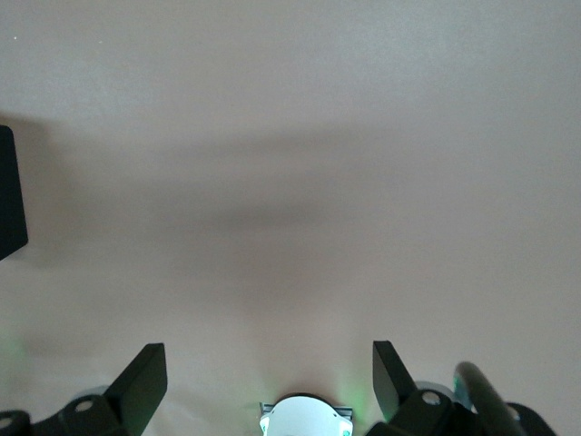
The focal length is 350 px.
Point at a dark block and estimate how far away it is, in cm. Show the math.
Location: (13, 224)
Edge pixels: (14, 141), (14, 251)
Size in the image = 251 - 141 = 110 px
Real size ~ 19.4 cm
Distance from the camera = focal length * real size / size in the image = 350 * 19.4 / 110 = 61.7 cm
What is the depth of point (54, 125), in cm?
56.9
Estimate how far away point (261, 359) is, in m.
0.680
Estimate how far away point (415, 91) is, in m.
0.472
